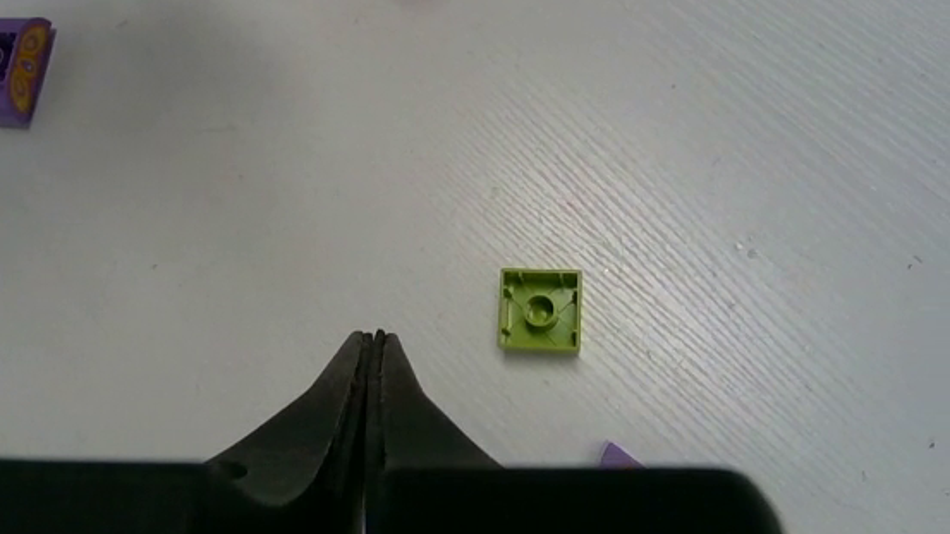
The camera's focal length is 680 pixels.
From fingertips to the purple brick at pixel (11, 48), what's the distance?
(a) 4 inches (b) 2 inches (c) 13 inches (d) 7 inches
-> (c)
